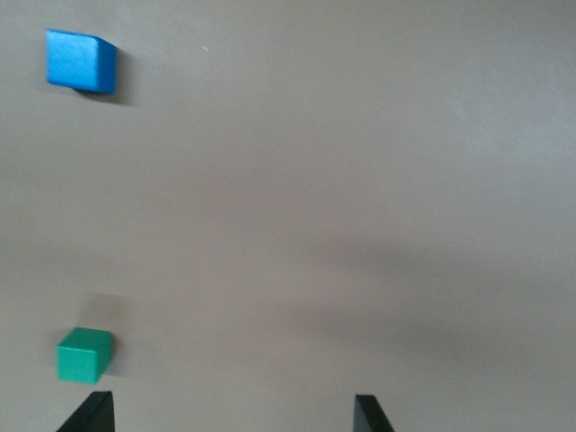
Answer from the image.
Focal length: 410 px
Operator: If a printed copy of the photo were rotated by 180 degrees twice, where would the green cube at 85,351 be, left or right?
A) right
B) left
Robot: B
Operator: Suppose you trimmed away the right half of the picture. Would most of the blue block at 80,58 remain?
A) yes
B) no
Robot: A
Operator: Taking x to grow rightward, would the offset dx = x_object - x_centre for the green cube at 85,351 be positive or negative?
A) negative
B) positive
Robot: A
